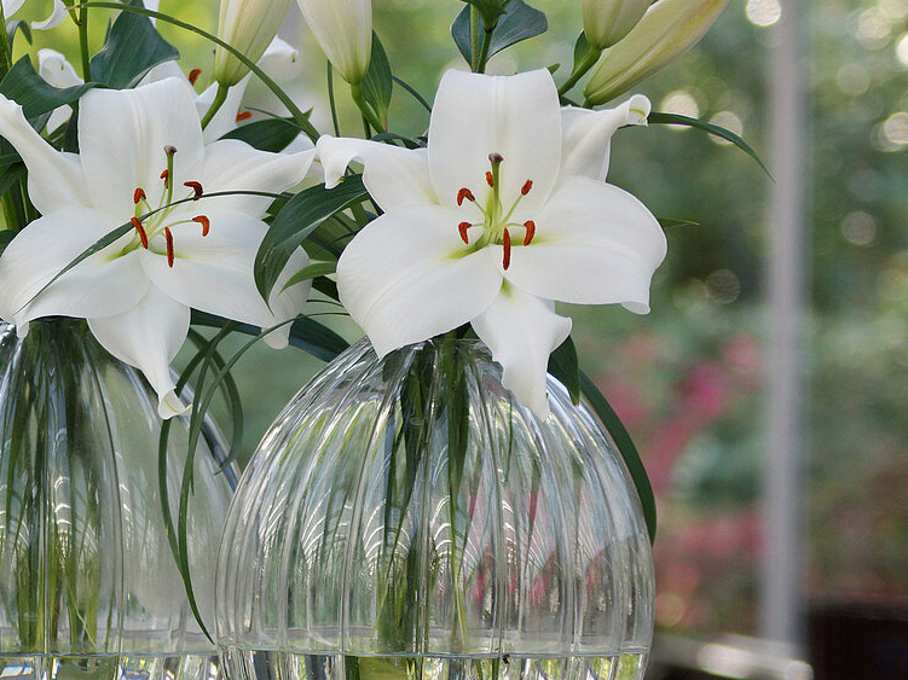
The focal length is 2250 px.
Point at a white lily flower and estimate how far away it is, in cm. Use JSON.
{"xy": [496, 224], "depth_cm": 105.6}
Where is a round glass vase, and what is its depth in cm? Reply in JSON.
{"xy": [33, 585], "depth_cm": 110.6}
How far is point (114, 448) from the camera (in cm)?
113.5
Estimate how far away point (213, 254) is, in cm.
110.5
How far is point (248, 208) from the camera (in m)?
1.115
